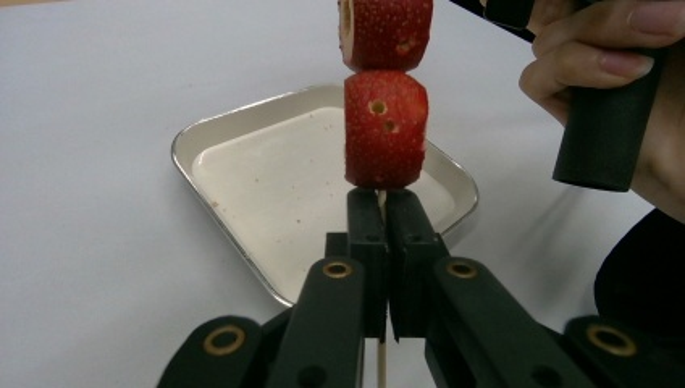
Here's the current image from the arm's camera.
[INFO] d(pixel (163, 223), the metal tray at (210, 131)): 6.8 cm
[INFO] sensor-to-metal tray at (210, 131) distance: 22.6 cm
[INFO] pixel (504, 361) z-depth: 4.8 cm
